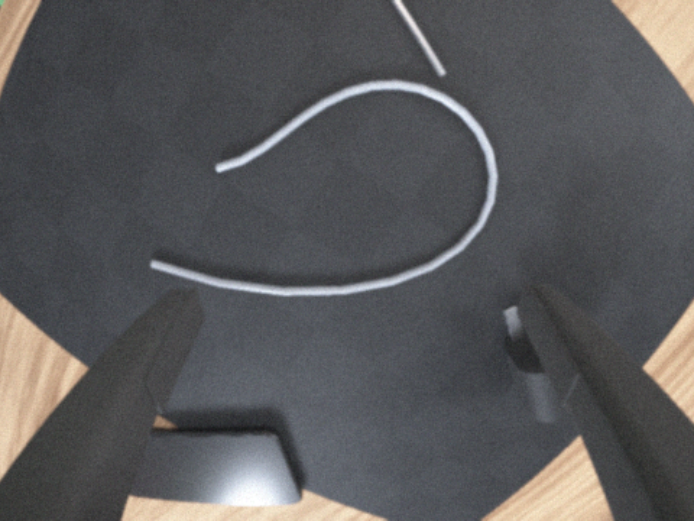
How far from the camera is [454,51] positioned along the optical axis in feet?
0.501

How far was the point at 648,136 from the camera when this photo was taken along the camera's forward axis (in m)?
0.159

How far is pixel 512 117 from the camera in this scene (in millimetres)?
161

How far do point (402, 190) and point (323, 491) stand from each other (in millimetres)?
205

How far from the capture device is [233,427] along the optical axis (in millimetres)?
217

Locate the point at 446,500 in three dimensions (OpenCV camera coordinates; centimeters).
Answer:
(6.9, 17.4, 24.2)

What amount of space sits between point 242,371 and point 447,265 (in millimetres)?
123

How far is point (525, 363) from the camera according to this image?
0.163m

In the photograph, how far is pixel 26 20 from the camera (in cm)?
14.3

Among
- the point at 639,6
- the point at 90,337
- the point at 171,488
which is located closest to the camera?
the point at 639,6

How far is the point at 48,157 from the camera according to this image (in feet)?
0.554

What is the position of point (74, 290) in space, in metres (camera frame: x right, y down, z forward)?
(-0.161, 0.017, 0.193)

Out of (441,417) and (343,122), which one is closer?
(343,122)

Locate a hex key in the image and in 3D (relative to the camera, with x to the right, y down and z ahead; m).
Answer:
[420,36], at (0.030, -0.097, 0.149)

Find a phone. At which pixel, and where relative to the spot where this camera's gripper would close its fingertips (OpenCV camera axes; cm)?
[217, 466], offset (-9.0, 12.1, 11.3)

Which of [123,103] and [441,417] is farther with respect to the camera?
[441,417]

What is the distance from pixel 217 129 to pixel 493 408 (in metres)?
0.214

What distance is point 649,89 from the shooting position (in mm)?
151

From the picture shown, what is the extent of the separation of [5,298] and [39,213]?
80 millimetres
